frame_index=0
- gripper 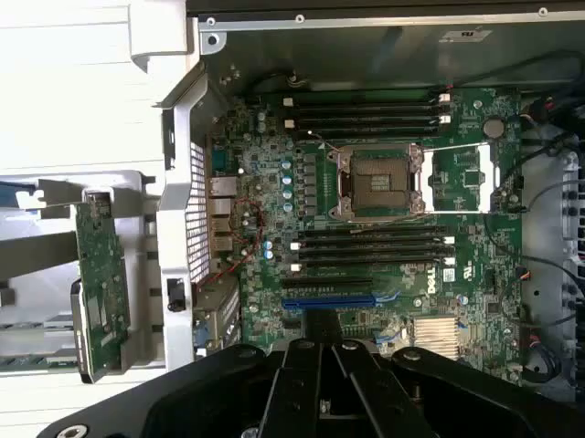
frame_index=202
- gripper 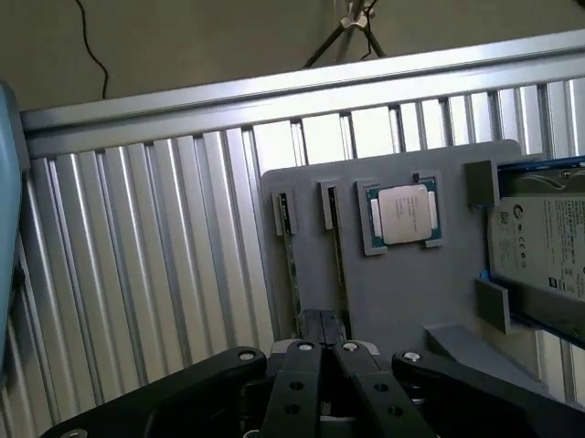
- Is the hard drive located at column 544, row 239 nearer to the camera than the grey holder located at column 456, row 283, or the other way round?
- The hard drive.
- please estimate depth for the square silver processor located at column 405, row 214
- 0.272 m.
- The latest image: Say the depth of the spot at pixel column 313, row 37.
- 1.076 m.
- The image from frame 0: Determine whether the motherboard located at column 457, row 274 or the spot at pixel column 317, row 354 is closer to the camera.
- The spot at pixel column 317, row 354.
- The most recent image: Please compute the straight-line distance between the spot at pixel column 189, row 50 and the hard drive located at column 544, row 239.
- 1.115 m.
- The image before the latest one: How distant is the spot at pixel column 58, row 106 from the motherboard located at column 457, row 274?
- 0.450 m.
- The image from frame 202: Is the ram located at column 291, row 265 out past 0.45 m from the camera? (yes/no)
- No.
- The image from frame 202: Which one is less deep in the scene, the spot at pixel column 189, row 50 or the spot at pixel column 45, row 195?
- The spot at pixel column 45, row 195.
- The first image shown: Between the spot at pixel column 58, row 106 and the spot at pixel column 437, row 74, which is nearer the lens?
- The spot at pixel column 437, row 74.
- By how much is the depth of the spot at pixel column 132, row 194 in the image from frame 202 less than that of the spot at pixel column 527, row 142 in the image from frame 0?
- 0.058 m.
